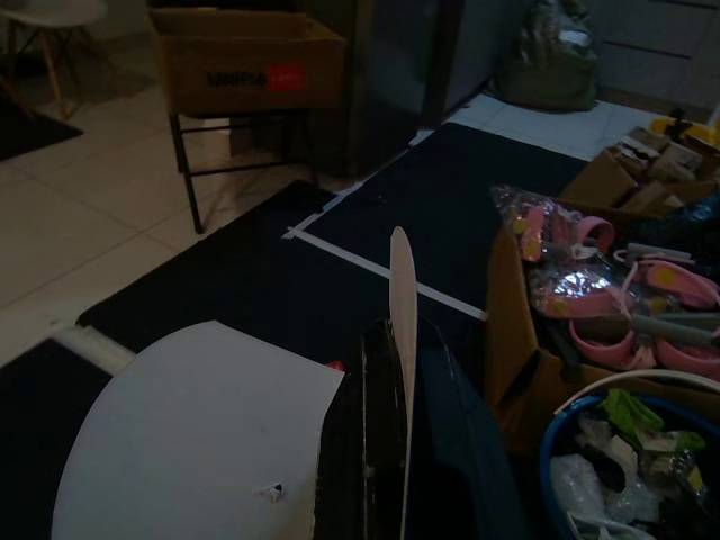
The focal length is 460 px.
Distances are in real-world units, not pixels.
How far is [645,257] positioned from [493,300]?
0.30 m

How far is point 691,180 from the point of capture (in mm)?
1169

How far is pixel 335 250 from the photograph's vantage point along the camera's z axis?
1347 millimetres

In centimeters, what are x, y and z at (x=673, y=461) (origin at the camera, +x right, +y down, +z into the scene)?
(37.5, 23.7, 55.3)

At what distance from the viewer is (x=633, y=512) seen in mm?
537

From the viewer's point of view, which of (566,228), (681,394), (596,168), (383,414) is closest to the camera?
(383,414)

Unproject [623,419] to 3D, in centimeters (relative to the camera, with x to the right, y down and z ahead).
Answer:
(33.9, 19.9, 59.2)

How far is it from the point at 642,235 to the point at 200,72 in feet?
3.26

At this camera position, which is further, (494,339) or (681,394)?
(494,339)

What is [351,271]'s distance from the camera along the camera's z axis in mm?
1277

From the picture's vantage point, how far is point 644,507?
1.766ft

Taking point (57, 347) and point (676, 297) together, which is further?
point (57, 347)

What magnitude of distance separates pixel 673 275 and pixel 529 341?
0.24m

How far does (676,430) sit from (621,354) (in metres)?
0.11

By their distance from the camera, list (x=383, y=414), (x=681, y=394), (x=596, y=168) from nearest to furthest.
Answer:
(x=383, y=414) → (x=681, y=394) → (x=596, y=168)

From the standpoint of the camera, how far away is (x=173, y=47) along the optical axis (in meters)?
0.99

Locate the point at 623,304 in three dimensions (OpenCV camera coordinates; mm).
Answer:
(390, 59, 682)

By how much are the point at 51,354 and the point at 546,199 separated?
109.6 cm

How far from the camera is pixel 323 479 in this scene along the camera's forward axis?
2.85 inches

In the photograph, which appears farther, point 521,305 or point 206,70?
point 206,70

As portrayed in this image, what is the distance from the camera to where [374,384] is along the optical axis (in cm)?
7.5

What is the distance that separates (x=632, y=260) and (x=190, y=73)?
98.2 centimetres

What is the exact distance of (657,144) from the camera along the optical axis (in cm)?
123.8
